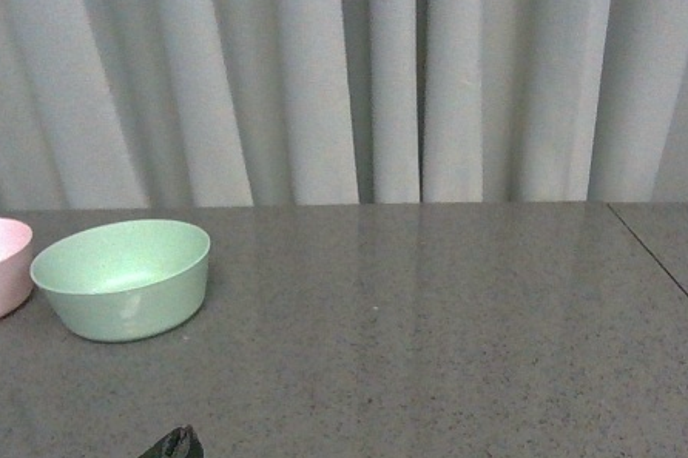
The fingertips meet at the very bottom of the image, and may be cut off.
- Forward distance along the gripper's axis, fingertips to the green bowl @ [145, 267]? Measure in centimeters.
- About 35.3 centimeters
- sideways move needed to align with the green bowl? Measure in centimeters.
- 19.5 centimeters to the left
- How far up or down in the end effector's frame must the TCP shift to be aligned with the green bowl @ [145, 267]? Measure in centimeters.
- 14.8 centimeters down
